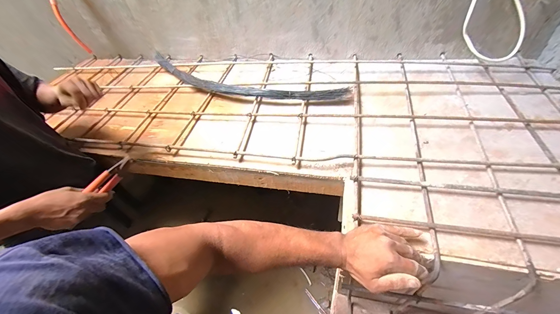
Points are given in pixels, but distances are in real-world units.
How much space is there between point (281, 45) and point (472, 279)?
941mm

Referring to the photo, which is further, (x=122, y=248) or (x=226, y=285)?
(x=226, y=285)

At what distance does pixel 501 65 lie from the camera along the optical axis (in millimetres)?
831

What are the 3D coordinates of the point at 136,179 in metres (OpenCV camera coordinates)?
(-0.949, 0.148, 1.688)

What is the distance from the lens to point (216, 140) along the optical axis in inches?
30.31

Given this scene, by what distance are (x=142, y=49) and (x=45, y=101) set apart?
0.555 metres

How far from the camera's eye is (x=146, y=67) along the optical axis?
1.139 m

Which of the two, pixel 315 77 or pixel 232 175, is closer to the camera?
pixel 232 175

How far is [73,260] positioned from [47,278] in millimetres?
22

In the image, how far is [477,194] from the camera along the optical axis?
53.2 cm

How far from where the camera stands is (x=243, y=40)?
1.043 m

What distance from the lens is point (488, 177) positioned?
558mm

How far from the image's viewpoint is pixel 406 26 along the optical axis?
2.881ft

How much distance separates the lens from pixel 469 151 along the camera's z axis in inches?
23.89

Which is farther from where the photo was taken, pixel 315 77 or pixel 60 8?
pixel 60 8

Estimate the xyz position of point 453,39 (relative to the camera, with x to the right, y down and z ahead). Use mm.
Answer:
(594, -405, 874)

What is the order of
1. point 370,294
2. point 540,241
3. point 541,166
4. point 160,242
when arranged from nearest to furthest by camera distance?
1. point 160,242
2. point 540,241
3. point 541,166
4. point 370,294

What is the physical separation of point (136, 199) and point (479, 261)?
188.2cm

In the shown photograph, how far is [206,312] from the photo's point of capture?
1.278 m

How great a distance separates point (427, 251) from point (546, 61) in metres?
0.839

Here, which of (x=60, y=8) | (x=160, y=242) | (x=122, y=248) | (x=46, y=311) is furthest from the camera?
(x=60, y=8)

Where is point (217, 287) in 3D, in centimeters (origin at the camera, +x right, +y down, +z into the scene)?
(-32.5, 68.3, 133.0)

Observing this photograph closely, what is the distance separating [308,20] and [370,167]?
2.050ft
